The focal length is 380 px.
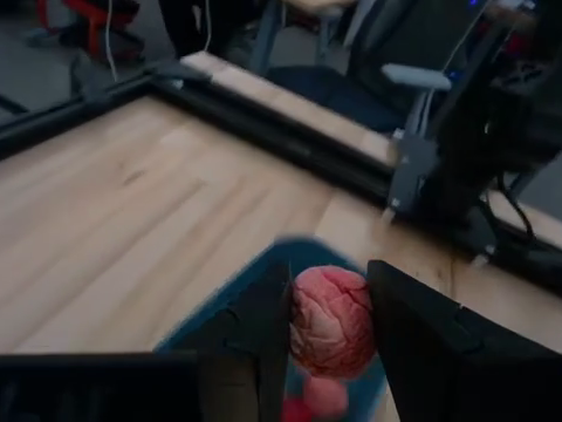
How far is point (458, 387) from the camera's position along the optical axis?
58 millimetres

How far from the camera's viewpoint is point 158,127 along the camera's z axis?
418 millimetres

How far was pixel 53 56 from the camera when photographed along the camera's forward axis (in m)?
2.303

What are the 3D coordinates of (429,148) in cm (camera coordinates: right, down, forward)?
(20.3, -8.6, 51.2)

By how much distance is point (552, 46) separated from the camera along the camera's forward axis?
295 mm

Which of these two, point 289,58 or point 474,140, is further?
point 289,58

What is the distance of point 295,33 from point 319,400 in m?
3.654

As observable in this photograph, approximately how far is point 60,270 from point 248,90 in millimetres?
379

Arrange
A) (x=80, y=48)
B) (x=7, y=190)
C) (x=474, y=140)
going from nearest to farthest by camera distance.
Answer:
(x=7, y=190)
(x=474, y=140)
(x=80, y=48)

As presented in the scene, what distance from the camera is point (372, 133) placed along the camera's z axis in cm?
57.9

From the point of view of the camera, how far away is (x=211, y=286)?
27.9 centimetres

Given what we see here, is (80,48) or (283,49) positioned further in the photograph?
(283,49)

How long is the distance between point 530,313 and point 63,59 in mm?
2708

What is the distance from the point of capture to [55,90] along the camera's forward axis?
204.5 cm

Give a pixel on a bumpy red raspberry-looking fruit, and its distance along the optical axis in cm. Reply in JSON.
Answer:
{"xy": [330, 319], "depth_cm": 9.2}

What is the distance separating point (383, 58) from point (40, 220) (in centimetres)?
167.6

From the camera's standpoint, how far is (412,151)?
0.496 m

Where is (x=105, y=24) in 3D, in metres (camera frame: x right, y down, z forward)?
(-1.036, -1.107, 2.280)
